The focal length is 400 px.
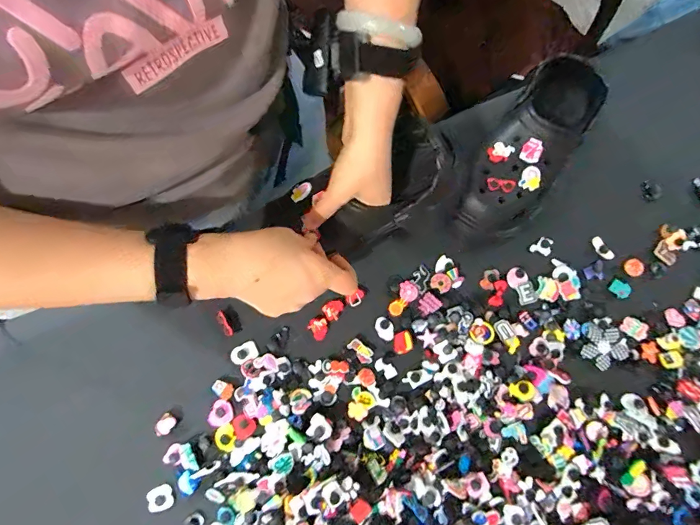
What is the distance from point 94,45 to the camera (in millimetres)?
196

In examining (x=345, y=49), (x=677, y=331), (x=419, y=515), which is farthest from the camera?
(x=677, y=331)

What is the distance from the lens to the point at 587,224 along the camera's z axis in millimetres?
524

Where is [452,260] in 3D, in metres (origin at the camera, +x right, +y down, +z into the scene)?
(0.129, -0.002, 0.502)

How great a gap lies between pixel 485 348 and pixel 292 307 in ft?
0.85

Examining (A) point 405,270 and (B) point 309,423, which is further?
(A) point 405,270

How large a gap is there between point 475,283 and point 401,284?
95 millimetres

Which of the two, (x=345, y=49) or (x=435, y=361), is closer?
(x=345, y=49)

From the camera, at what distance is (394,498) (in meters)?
0.44

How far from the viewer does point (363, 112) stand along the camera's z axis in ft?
1.09

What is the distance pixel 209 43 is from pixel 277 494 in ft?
1.45

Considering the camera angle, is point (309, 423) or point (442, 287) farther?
point (442, 287)

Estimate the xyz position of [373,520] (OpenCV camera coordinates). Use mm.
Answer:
(27, 289, 443)

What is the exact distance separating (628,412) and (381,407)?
29.3 centimetres

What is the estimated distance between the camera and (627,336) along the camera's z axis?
0.49 m

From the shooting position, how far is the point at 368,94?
325 millimetres

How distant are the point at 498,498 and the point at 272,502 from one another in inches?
9.98

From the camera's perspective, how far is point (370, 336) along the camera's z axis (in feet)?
1.60

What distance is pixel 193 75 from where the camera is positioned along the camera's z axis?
11.03 inches

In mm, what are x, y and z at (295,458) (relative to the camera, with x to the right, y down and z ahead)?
(-62, 220, 445)

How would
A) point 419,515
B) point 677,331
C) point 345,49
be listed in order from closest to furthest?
point 345,49
point 419,515
point 677,331

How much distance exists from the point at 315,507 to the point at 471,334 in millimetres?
262

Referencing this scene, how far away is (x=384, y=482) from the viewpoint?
0.44 m
